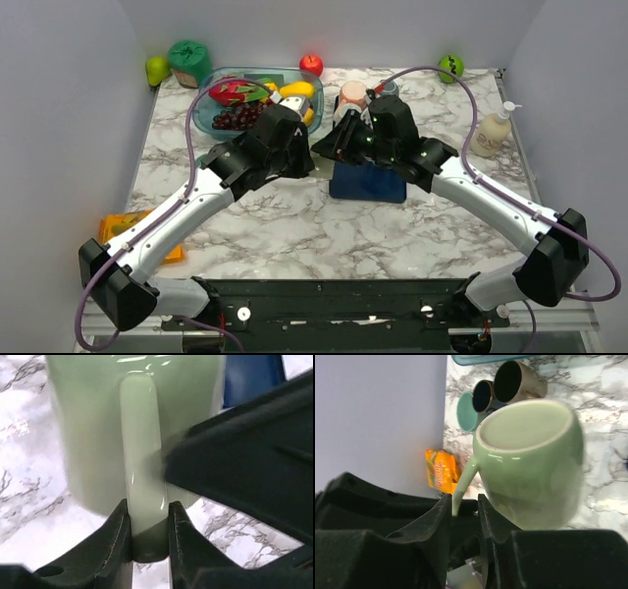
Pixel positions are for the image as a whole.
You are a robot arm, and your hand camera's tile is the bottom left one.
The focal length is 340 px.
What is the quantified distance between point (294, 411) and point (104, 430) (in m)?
0.07

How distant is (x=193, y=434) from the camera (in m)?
0.11

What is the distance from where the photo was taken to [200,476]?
0.11 metres

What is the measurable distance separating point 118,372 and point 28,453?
24.3cm

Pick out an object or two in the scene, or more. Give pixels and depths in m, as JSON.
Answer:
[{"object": "green mug", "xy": [134, 401], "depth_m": 0.121}]

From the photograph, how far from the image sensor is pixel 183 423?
0.14 meters

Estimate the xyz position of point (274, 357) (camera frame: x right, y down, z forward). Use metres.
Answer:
(0.148, -0.144, 0.412)

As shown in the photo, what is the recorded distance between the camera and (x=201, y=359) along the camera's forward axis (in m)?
0.13

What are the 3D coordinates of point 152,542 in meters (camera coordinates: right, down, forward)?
(-0.001, 0.025, 0.120)

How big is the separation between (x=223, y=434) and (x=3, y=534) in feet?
1.00

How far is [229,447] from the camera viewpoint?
100mm

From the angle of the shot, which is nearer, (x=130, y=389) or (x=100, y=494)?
(x=130, y=389)

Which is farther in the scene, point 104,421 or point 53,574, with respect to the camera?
point 104,421

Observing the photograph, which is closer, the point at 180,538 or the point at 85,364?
the point at 180,538

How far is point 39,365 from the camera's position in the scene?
1.110ft

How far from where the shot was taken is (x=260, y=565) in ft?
1.42

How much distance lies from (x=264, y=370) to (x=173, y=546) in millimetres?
373

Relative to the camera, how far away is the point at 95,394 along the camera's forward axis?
0.13 metres
